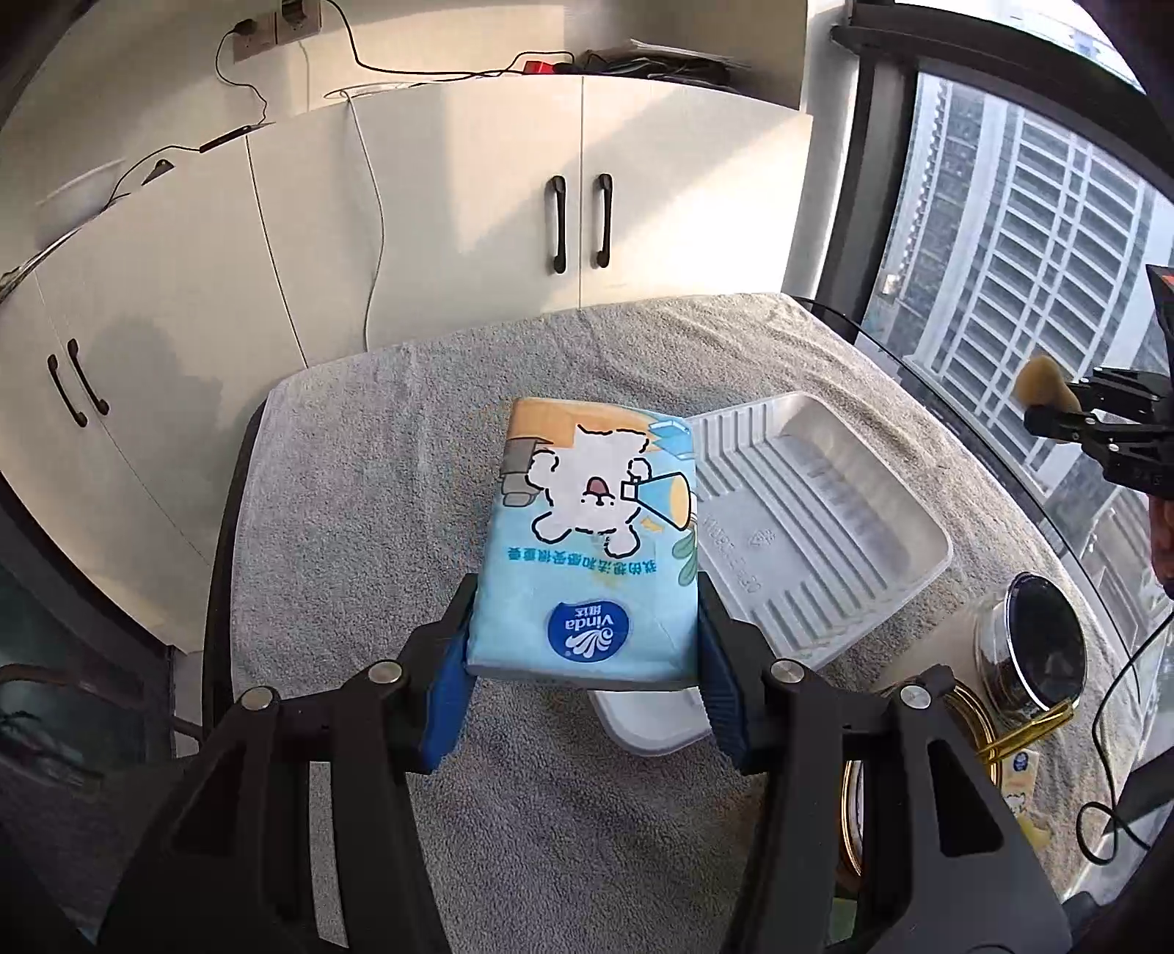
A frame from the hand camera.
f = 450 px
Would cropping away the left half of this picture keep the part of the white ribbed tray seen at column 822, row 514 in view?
yes

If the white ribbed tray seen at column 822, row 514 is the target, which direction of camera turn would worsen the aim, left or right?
left

